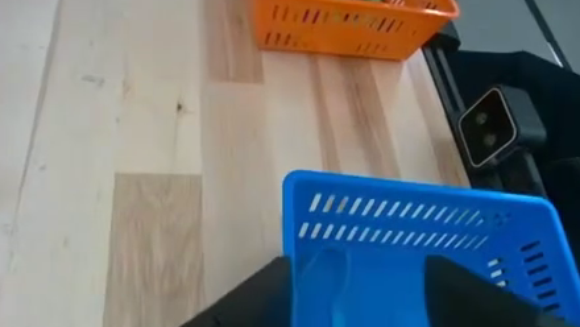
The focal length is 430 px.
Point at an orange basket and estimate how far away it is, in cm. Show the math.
Position in the image: (305, 21)
Edge pixels: (253, 8), (458, 8)
Apparent size = 458 - 253 = 205 px
Actual size ≈ 14.6 cm
Distance = focal length * actual size / apparent size = 430 * 14.6 / 205 = 30.6 cm
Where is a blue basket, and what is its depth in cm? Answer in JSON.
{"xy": [367, 224], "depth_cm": 23.3}
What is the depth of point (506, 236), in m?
0.25
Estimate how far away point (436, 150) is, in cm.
31.4
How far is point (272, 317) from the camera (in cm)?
7.7
